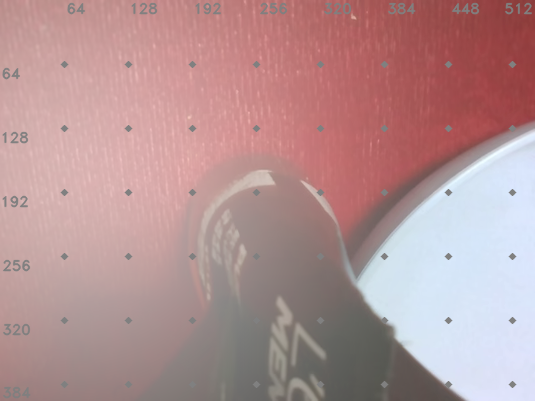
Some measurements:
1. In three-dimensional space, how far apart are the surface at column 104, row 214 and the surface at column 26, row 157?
About 3.1 cm apart.
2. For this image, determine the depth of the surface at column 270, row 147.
The depth is 18.1 cm.
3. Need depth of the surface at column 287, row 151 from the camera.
Maybe 18.2 cm.
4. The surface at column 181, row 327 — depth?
Maybe 19.7 cm.
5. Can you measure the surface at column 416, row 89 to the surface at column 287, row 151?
They're about 5.1 cm apart.
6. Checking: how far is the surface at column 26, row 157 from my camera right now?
About 17.1 cm.
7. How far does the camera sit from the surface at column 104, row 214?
I'd estimate 18.0 cm.
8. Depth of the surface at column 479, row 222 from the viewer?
The camera is 19.8 cm from the surface at column 479, row 222.
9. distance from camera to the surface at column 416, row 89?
Around 18.2 cm.
